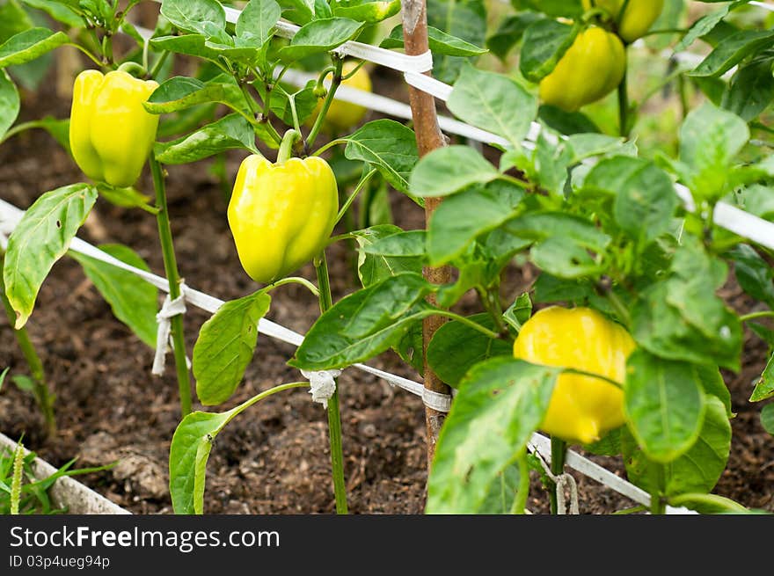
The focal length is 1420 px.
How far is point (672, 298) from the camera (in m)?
0.805
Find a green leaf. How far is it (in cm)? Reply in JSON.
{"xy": [487, 433], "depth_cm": 82.3}
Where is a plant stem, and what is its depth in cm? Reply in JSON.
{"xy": [172, 283], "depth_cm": 119.0}
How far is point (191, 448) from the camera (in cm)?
107.7
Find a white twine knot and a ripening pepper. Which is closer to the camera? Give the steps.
White twine knot: at (166, 330), depth ≈ 121.9 cm
Ripening pepper: at (582, 353), depth ≈ 86.9 cm
Comparison: 86.9 < 121.9
Answer: ripening pepper
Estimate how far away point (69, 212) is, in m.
1.111
